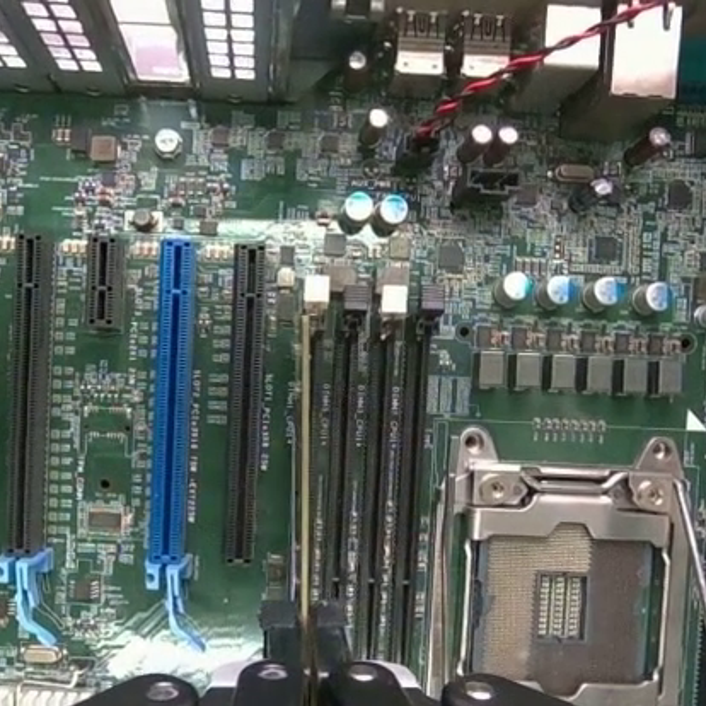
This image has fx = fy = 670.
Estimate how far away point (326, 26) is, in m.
0.177
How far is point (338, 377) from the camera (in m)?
0.192
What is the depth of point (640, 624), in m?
0.197
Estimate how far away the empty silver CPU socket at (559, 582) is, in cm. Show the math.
Real size ≈ 6.8 cm
Edges: (465, 578), (688, 588)
Size in pixels = √((688 - 465)² + (588 - 578)²) = 223 px
Depth = focal length × real size / size in pixels = 670 × 6.8 / 223 = 20.4 cm
